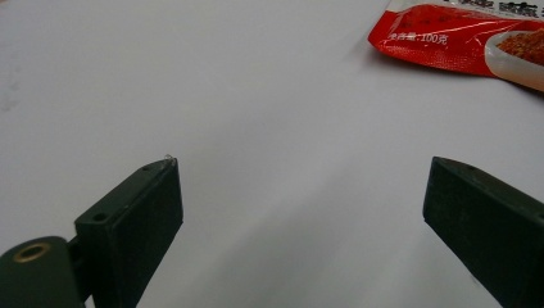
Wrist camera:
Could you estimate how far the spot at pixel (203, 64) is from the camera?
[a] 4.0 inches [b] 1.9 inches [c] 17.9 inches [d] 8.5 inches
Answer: [d]
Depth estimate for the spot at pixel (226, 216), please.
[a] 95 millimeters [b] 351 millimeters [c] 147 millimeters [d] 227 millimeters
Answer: [c]
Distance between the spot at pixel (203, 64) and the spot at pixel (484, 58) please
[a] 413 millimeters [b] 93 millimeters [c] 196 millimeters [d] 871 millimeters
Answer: [c]
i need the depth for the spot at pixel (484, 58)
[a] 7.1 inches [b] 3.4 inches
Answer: [a]
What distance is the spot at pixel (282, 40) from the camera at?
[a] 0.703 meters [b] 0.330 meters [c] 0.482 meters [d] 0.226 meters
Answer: [d]
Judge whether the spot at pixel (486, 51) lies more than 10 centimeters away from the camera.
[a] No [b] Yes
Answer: [b]
